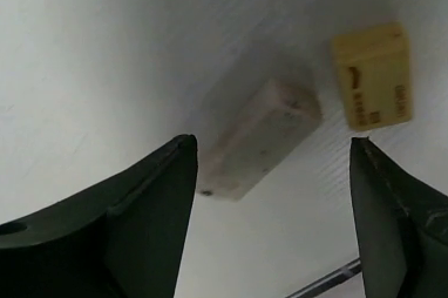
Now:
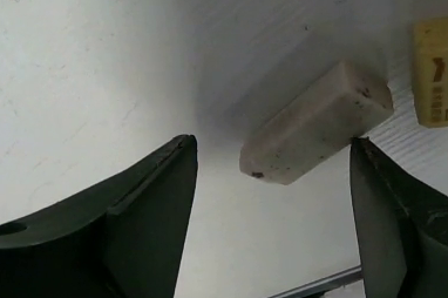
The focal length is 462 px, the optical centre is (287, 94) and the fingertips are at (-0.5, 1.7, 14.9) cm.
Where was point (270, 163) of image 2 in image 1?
[217, 180]
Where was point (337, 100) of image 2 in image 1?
[269, 114]
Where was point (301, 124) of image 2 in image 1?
[242, 140]
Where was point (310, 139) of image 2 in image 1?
[251, 153]
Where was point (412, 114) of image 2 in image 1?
[343, 121]
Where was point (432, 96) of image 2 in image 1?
[354, 102]
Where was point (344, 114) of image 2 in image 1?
[278, 126]
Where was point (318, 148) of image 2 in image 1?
[260, 161]
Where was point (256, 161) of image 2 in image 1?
[204, 179]
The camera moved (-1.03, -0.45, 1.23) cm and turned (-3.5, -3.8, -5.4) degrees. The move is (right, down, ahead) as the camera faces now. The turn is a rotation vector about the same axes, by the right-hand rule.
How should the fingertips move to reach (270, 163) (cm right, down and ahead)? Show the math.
In image 1: (217, 180)
Lens distortion: small
With the camera's turn undone = (217, 180) rotated by (3.5, 3.8, 5.4) degrees = (242, 145)
Shift in x = 242 - 270 = -28 px
Pixels from centre = 242 - 287 = -45 px
Depth = (focal length × move right - pixels from centre × move ahead) / shift = (462 × (-1.03) - (-45) × 1.23) / (-28) = (-475.86 - (-55.35)) / (-28) = -420.51 / (-28) = 15.0 cm
Right of the camera = (x - centre x) × depth / focal length = (270 - 287) × 15.0 / 462 = -0.6 cm
Down from the camera = (y - centre y) × depth / focal length = (163 - 94) × 15.0 / 462 = 2.2 cm
Offset = (right, down, depth) - fingertips = (-0.6, 2.2, 15.0) - (-0.5, 1.7, 14.9) = (-0.1, 0.5, 0.1) cm
Would closing now pinch that exact spot? yes
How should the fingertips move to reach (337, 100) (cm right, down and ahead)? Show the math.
In image 1: (269, 114)
Lens distortion: small
With the camera's turn undone = (269, 114) rotated by (3.5, 3.8, 5.4) degrees = (299, 85)
Shift in x = 299 - 337 = -38 px
Pixels from centre = 299 - 287 = 12 px
Depth = (focal length × move right - pixels from centre × move ahead) / shift = (462 × (-1.03) - 12 × 1.23) / (-38) = (-475.86 - 14.76) / (-38) = -490.62 / (-38) = 12.9 cm
Right of the camera = (x - centre x) × depth / focal length = (337 - 287) × 12.9 / 462 = 1.4 cm
Down from the camera = (y - centre y) × depth / focal length = (100 - 94) × 12.9 / 462 = 0.2 cm
Offset = (right, down, depth) - fingertips = (1.4, 0.2, 12.9) - (-0.5, 1.7, 14.9) = (1.9, -1.5, -2.0) cm
Would closing now pinch that exact spot? no
